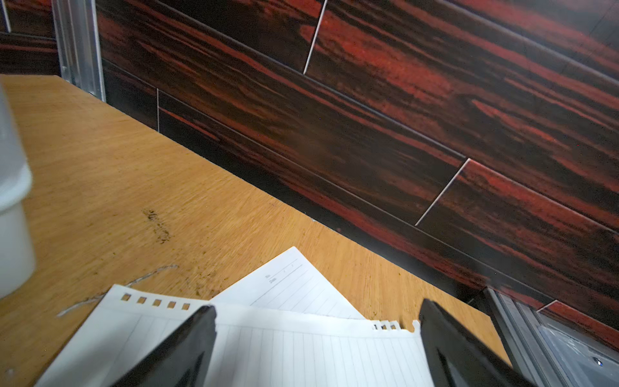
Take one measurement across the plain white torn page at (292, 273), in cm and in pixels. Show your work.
Physical size ≈ 6.6 cm
Edges: (287, 310), (296, 247)
Size in pixels = sqrt((296 - 287)^2 + (310 - 247)^2) = 64 px
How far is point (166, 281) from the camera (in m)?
0.163
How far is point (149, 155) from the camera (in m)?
0.265
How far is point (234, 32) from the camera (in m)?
0.290
